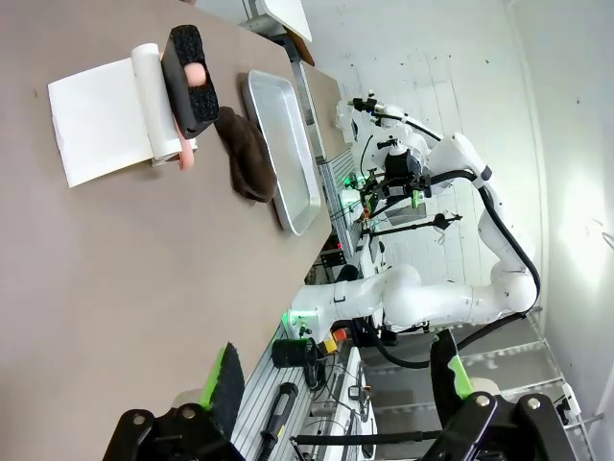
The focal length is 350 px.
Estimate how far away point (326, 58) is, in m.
3.48
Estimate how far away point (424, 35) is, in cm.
309.5
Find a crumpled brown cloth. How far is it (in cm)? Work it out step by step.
Pixel: (245, 154)
Edge pixels: (233, 108), (259, 201)
Size in pixels = √((259 − 233)² + (201 − 108)²) = 97 px
Actual size ≈ 17.1 cm
Depth = focal length × actual size ÷ size in pixels = 350 × 17.1 ÷ 97 = 61.7 cm
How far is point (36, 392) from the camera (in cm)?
19.2
